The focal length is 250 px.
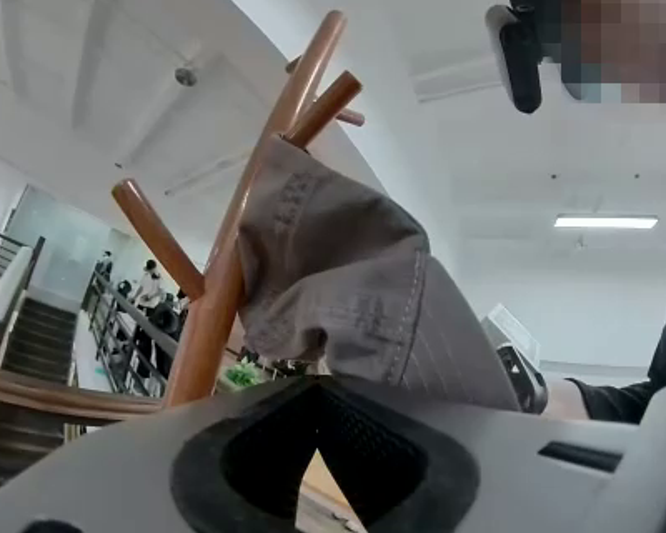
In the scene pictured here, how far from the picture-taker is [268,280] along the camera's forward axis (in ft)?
0.415

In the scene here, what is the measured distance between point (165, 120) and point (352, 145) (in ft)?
6.898

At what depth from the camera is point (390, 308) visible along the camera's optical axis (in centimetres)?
8.9

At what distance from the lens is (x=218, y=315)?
4.56 inches

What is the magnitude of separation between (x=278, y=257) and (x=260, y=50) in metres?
1.126

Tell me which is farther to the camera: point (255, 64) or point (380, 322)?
point (255, 64)

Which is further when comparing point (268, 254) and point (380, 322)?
point (268, 254)

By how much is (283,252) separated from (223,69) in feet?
6.230

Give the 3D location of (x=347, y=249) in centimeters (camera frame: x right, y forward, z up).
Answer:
(0.7, 11.7, 0.8)

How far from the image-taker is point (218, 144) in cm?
209.0

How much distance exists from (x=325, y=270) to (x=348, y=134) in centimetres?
119.7

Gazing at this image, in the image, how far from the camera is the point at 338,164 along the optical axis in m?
1.394

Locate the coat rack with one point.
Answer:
(213,278)

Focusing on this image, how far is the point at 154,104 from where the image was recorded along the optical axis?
5.801 feet

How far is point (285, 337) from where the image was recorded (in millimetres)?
117

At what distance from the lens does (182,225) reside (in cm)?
331.3

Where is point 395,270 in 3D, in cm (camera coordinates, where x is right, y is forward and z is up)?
(2.3, 9.3, -0.2)

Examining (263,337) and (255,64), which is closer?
(263,337)
